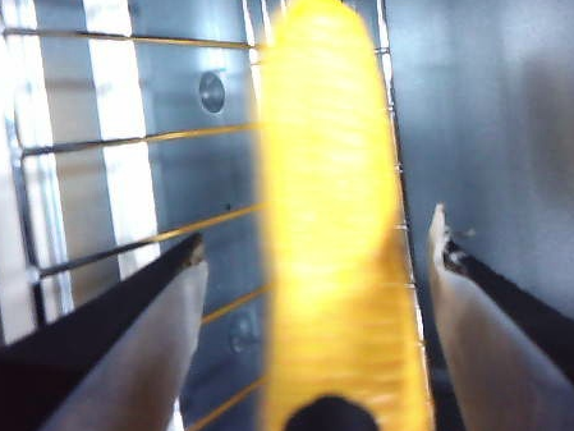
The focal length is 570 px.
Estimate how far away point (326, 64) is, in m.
0.191
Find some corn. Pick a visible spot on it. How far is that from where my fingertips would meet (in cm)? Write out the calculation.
Where the fingertips would meet: pixel (321, 249), depth ≈ 13.4 cm
Corn: pixel (333, 216), depth ≈ 16.8 cm
Forward = object depth − fingertip depth = 16.8 − 13.4 = 3.4 cm
Right of the fingertips ≈ 0.3 cm
Down from the fingertips ≈ -0.3 cm
Straight-line distance = √(forward² + right² + down²) = √(3.4² + 0.3² + (-0.3)²) = 3.4 cm
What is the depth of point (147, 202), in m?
0.209
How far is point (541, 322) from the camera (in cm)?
9.2
